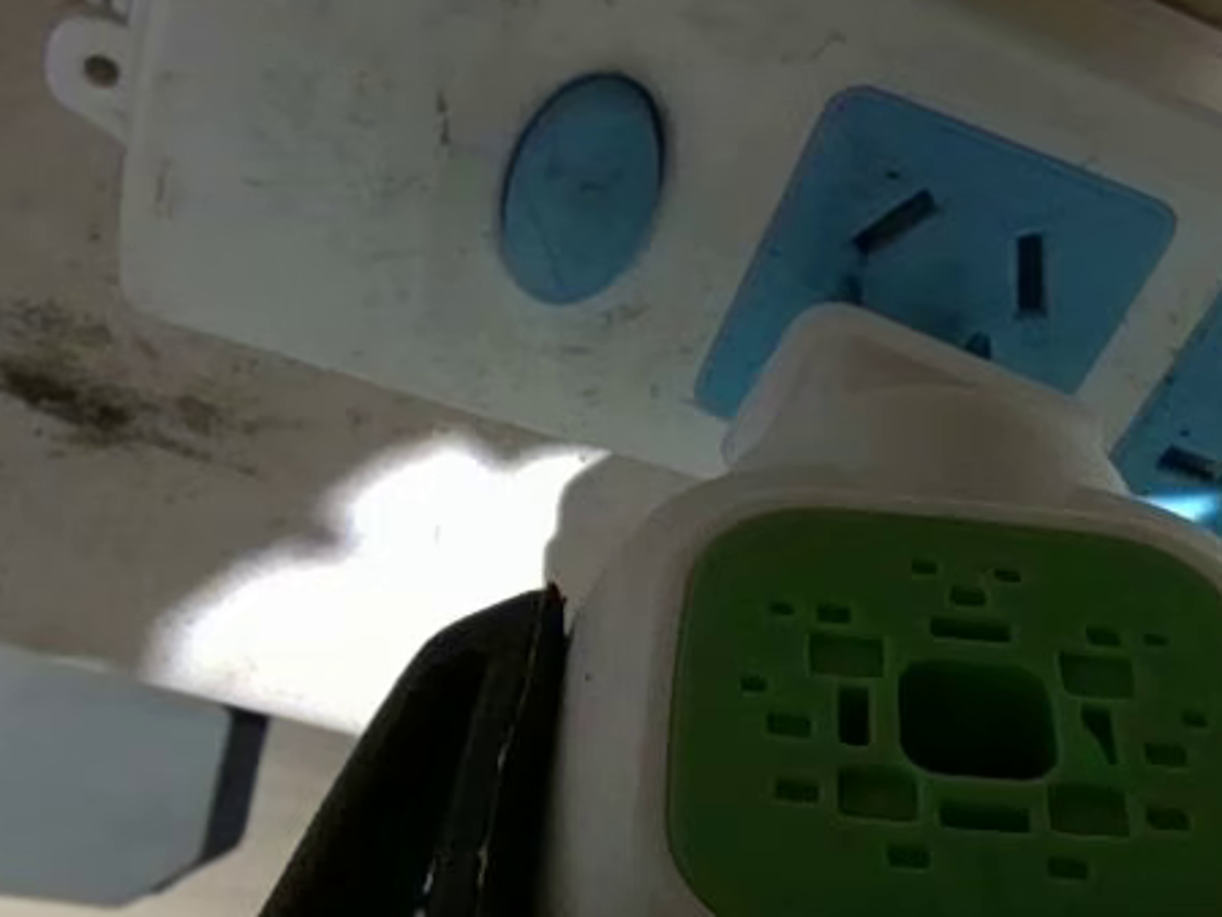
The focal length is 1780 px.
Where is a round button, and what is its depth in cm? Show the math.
Position in the image: (581, 189)
Endpoints: (547, 304), (616, 75)
Span in pixels = √((616 − 547)² + (304 − 75)²) = 239 px
Actual span ≈ 2.1 cm
Depth = focal length × actual span / span in pixels = 1780 × 2.1 / 239 = 15.6 cm
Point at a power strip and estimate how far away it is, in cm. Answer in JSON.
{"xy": [347, 102], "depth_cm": 15.0}
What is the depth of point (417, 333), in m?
0.164
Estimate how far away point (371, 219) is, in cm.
15.7
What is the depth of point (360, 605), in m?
0.222
